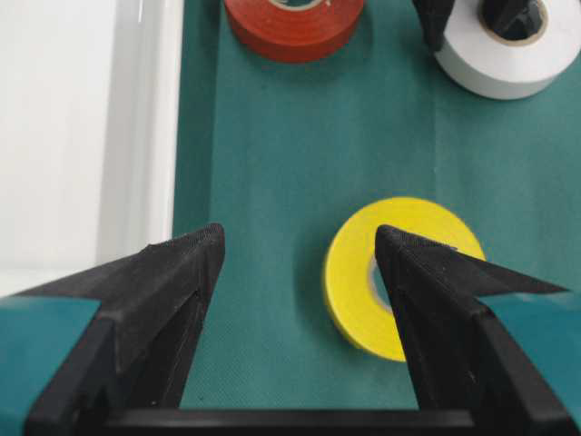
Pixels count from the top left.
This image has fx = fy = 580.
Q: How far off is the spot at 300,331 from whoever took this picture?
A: 27.0 centimeters
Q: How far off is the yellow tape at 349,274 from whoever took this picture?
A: 25.8 centimeters
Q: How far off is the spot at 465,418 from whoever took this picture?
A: 8.0 centimeters
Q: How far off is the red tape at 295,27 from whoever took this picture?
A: 28.5 centimeters
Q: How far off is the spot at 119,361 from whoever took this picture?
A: 9.5 centimeters
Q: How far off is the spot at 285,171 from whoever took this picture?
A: 28.7 centimeters
